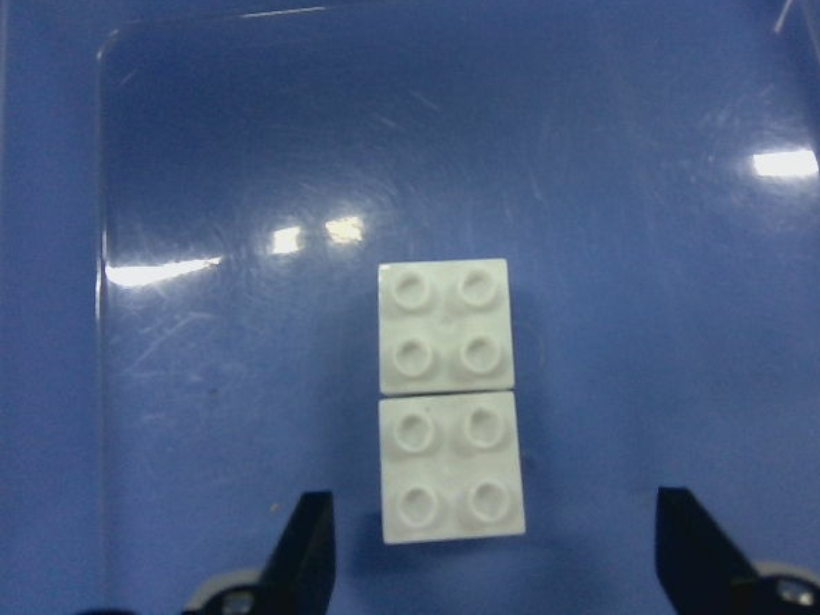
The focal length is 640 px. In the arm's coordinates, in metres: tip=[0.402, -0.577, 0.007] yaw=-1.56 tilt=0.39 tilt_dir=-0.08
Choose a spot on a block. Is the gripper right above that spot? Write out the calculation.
Block: at (450, 445)
Going straight down, the gripper lands at: (494, 519)
Offset right in the image ≈ -0.012 m
Offset up in the image ≈ 0.018 m
Image right, in the arm's axes = (cos(yaw), sin(yaw)) = (cos(-1.56), sin(-1.56)) = (0.011, -1.000)
Image up, in the arm's axes = (-sin(yaw), cos(yaw)) = (1.000, 0.011)
Move = offset right · image right + offset up · image up = -0.012 · (0.011, -1.000) + 0.018 · (1.000, 0.011) = (0.018, 0.012) m
New position = tip + move = (0.402, -0.577) + (0.018, 0.012) = (0.420, -0.565) m
Length of the move = √(0.018² + 0.012²) = 0.022 m
Lined up (within 0.02 m)? 0.022 ≥ 0.02, so no
